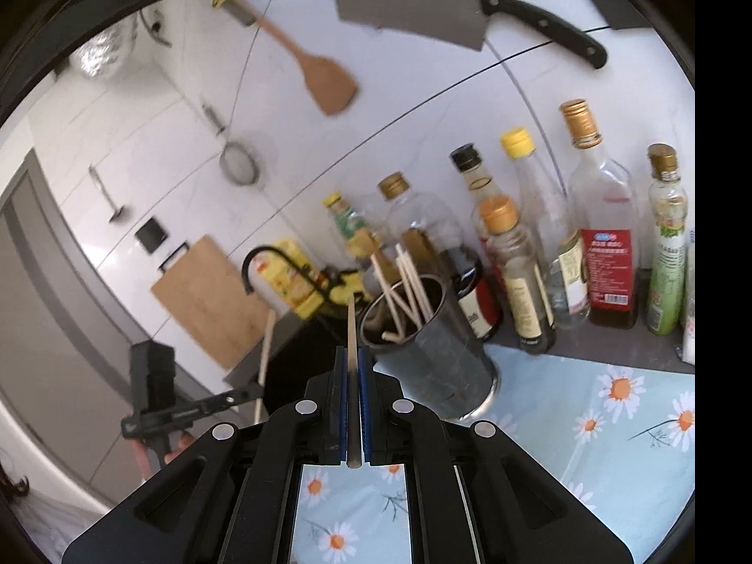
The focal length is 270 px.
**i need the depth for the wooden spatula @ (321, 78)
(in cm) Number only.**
30.9

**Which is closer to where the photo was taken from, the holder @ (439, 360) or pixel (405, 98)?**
holder @ (439, 360)

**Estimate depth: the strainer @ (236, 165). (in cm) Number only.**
66.9

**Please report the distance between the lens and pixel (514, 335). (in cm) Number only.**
31.7

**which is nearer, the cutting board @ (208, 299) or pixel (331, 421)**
pixel (331, 421)

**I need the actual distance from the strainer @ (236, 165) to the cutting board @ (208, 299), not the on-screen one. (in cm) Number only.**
41.2

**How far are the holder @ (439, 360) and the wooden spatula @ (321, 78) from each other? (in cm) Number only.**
40.9

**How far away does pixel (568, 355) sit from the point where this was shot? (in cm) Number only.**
23.2

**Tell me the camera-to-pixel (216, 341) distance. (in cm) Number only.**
76.0

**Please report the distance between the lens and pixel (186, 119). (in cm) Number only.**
66.5

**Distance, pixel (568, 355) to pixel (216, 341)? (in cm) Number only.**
86.3

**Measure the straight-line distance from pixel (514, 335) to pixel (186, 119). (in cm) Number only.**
108.3

